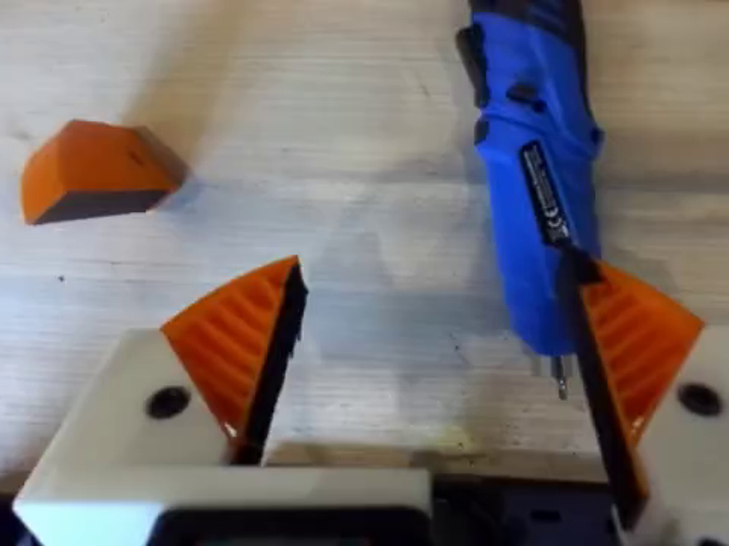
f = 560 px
nearer to lens (the screwdriver located at (538, 169) / the spot at pixel (453, 369)): the screwdriver located at (538, 169)
the spot at pixel (526, 369) or the spot at pixel (647, 505) in front: the spot at pixel (647, 505)
range the spot at pixel (453, 369) to the spot at pixel (354, 496): 18.8 cm
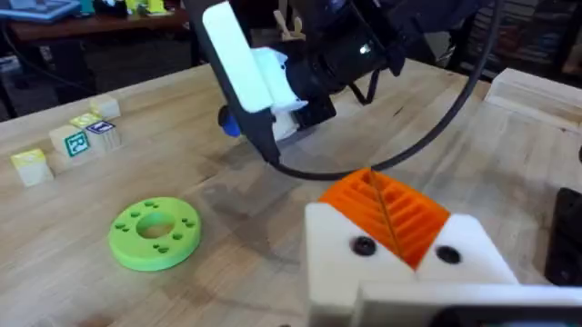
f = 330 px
nearer to lens (the spot at pixel (552, 230) / the spot at pixel (212, 94)): the spot at pixel (552, 230)
the spot at pixel (537, 205) or the spot at pixel (236, 304) in front: the spot at pixel (236, 304)
range the spot at pixel (133, 236) to the spot at pixel (537, 205): 52.7 cm
